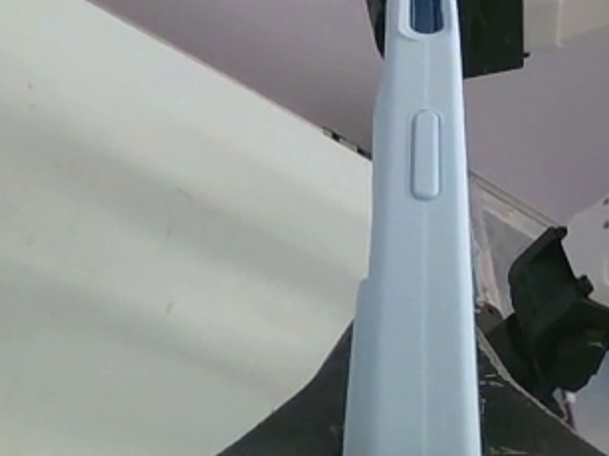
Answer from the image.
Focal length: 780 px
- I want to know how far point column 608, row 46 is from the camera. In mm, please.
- 730mm
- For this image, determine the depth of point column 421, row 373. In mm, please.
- 76mm
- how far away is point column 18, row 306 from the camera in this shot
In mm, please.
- 432mm
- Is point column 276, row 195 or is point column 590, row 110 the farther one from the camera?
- point column 590, row 110
